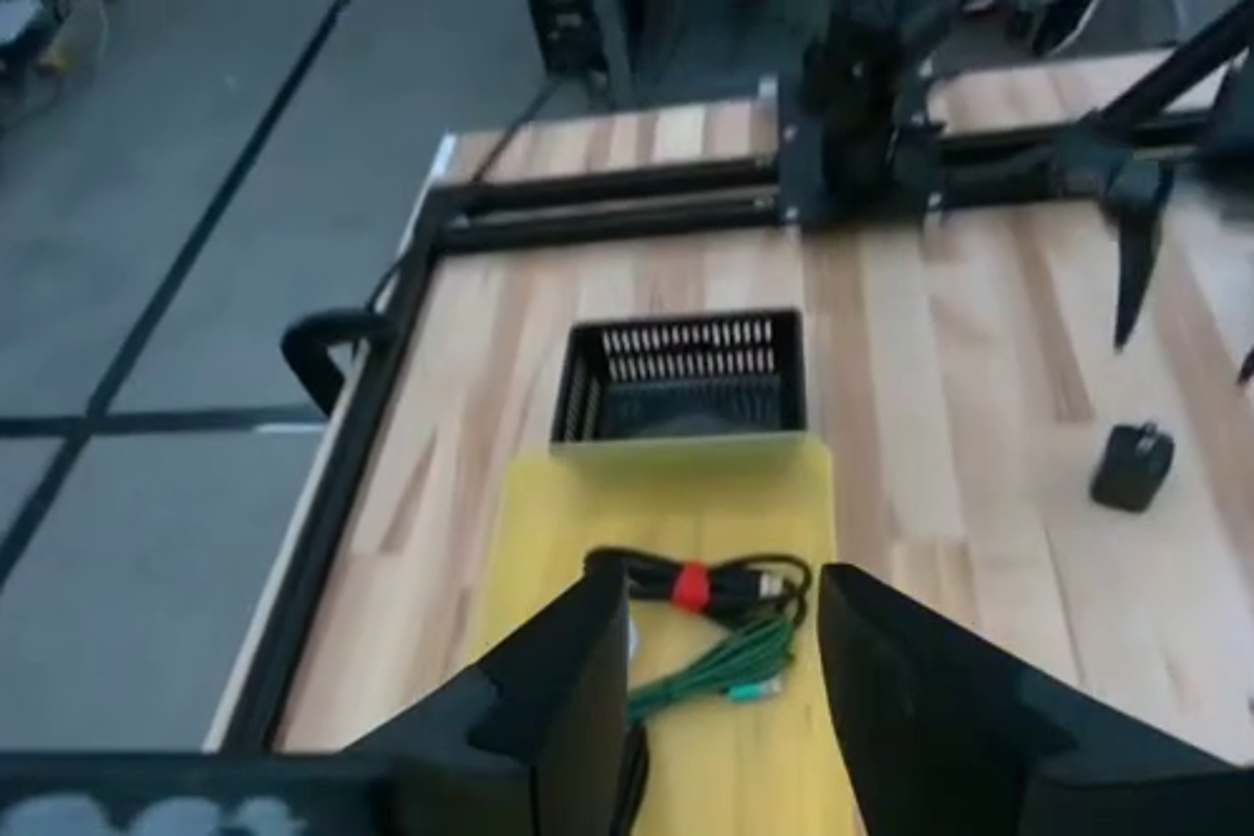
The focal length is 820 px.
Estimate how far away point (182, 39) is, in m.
3.367
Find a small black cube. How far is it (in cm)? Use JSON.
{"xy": [1139, 454], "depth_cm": 43.7}
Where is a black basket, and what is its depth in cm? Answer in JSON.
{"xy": [668, 376], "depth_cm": 57.6}
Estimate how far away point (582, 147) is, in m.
0.772
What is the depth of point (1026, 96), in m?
0.696
